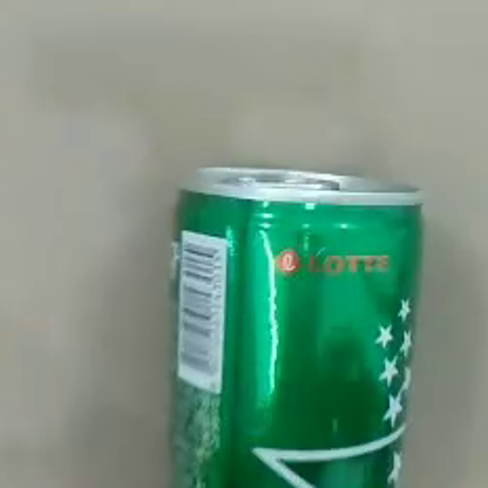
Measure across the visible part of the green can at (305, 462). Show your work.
Physical span ≈ 4.7 cm
Opposite edges: (173, 454), (399, 469)
Span in pixels = √((399 − 173)² + (469 − 454)²) = 226 px
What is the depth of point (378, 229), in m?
0.139
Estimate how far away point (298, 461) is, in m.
0.143
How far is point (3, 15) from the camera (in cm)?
16.5
